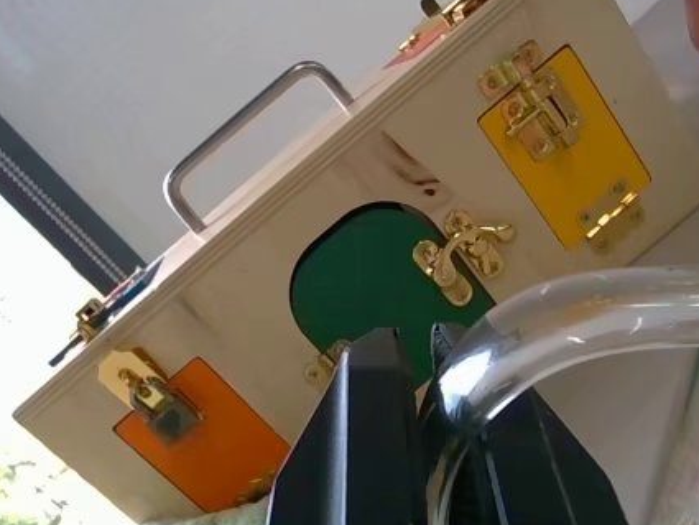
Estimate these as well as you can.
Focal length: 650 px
depth of the surface at (x=257, y=204): 23.1 centimeters
viewer distance to the surface at (x=321, y=264): 23.7 centimeters
the surface at (x=377, y=241) depth (from camera): 23.7 centimeters
measured distance the surface at (x=459, y=97) to the surface at (x=321, y=264): 7.6 centimeters
